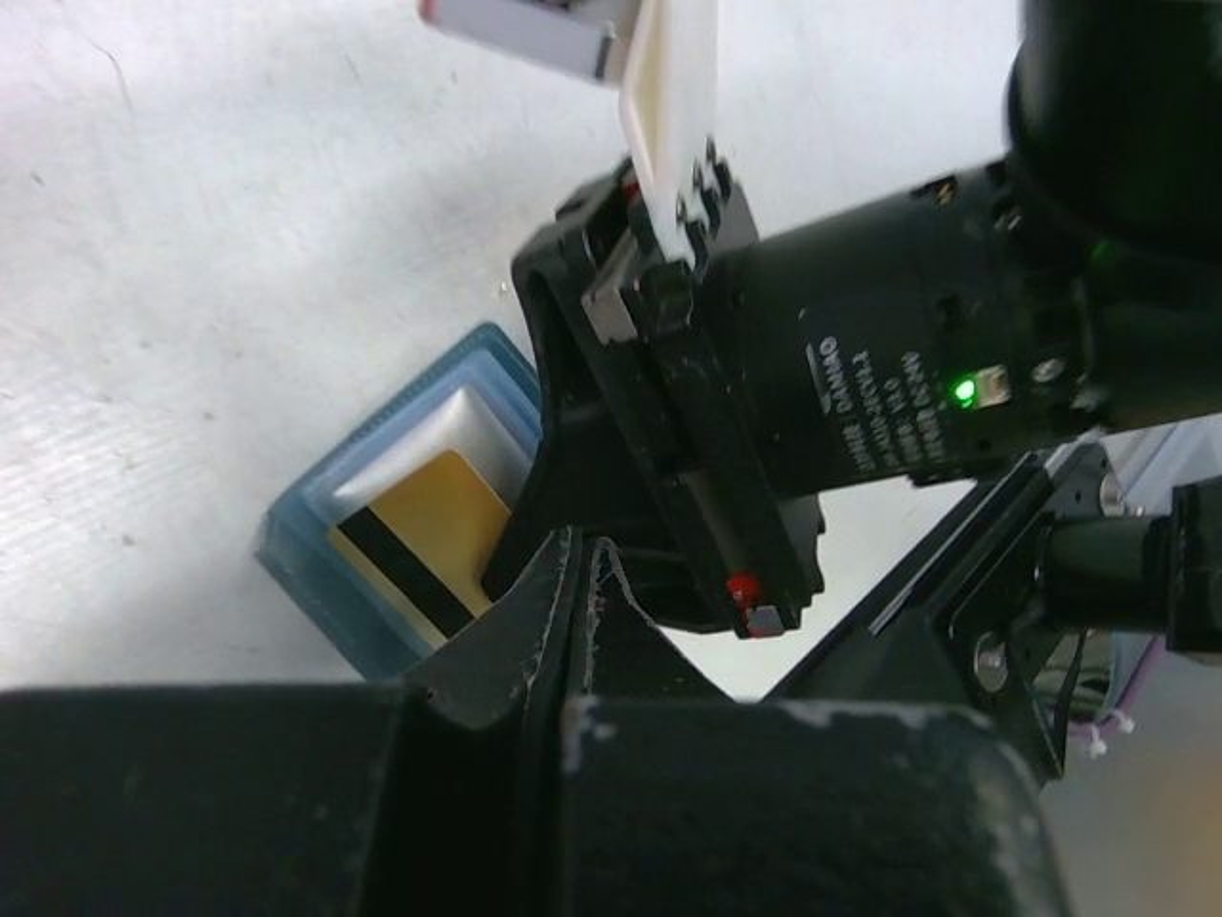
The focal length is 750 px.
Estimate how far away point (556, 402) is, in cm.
15.9
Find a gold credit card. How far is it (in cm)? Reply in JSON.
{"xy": [422, 543], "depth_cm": 22.2}
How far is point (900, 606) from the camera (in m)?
0.367
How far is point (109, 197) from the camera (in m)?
0.206
